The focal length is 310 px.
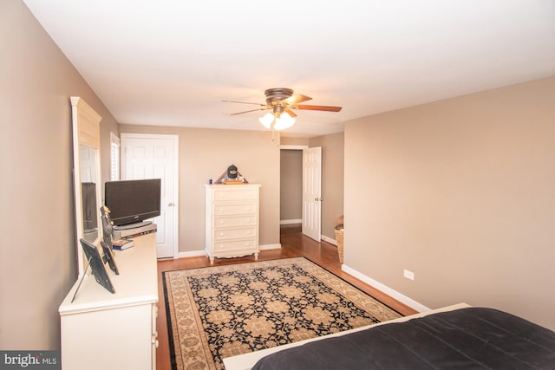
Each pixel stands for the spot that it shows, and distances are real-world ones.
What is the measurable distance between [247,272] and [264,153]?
2.30 m

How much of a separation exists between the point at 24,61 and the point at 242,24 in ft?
3.20

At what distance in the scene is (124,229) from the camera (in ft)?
10.3

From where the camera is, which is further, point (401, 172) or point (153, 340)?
point (401, 172)

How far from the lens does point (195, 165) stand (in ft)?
17.8

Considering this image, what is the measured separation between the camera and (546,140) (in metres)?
2.36

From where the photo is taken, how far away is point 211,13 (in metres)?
1.41

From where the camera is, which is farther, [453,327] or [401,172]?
[401,172]

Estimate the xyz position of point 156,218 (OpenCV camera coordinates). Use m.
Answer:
(-2.09, 0.58, 5.29)

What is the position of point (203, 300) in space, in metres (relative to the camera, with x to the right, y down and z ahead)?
(-0.89, 1.39, 3.68)

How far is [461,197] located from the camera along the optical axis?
2994 mm

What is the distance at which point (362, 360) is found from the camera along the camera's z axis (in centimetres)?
153

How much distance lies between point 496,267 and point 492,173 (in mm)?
830

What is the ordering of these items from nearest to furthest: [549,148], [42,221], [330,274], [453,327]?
1. [42,221]
2. [453,327]
3. [549,148]
4. [330,274]

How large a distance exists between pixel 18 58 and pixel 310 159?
19.6 feet

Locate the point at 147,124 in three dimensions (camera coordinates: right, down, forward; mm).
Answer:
(-2152, -1008, 5086)

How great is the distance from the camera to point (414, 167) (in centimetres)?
353

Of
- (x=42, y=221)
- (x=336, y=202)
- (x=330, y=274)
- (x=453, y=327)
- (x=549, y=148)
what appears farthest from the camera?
(x=336, y=202)

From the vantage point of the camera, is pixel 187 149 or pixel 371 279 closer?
pixel 371 279

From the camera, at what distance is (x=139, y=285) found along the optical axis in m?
1.94

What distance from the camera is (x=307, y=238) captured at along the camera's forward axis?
700 cm

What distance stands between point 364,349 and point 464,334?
64 centimetres

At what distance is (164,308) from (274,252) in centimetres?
268
